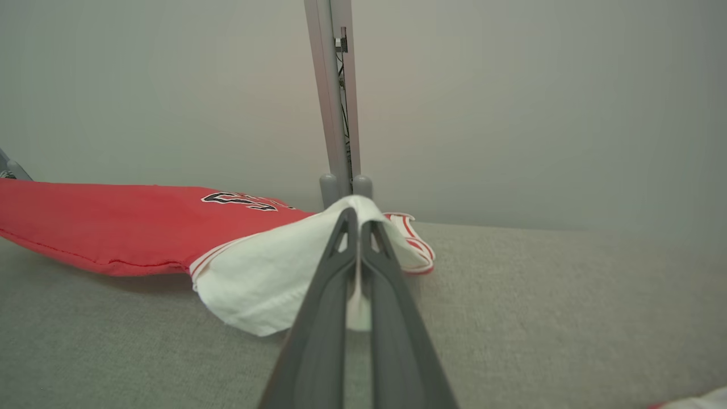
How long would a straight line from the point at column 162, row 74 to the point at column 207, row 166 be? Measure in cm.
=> 19.5
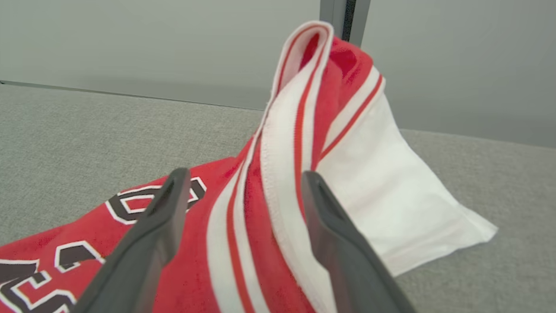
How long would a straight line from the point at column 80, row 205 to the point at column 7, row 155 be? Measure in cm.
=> 10.9
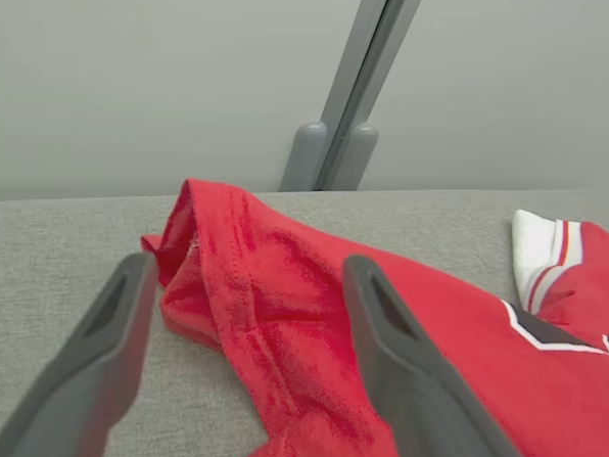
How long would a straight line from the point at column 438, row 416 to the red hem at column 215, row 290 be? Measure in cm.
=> 12.7
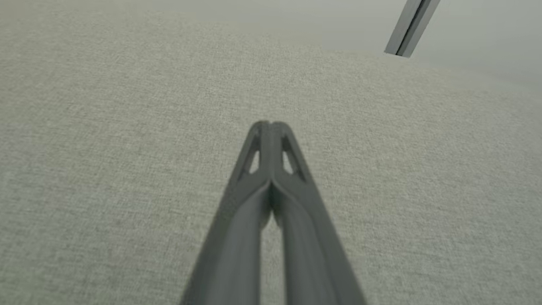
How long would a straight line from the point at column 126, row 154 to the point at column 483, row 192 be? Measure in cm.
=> 25.6
